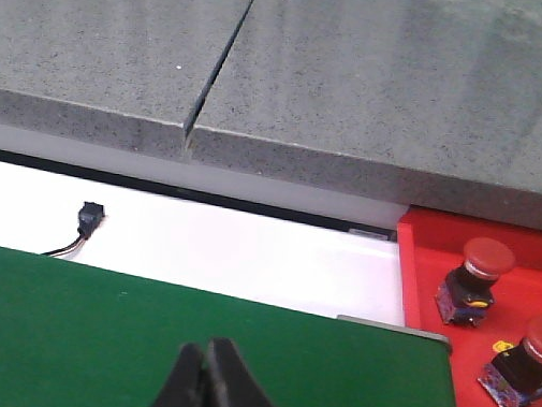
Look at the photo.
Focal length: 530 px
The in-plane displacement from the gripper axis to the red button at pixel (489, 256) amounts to 0.219 m right and 0.087 m down.
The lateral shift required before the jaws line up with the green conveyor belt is 0.118 m left.
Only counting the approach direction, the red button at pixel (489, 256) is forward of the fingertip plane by 0.287 m.
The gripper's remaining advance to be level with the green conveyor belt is 0.183 m.
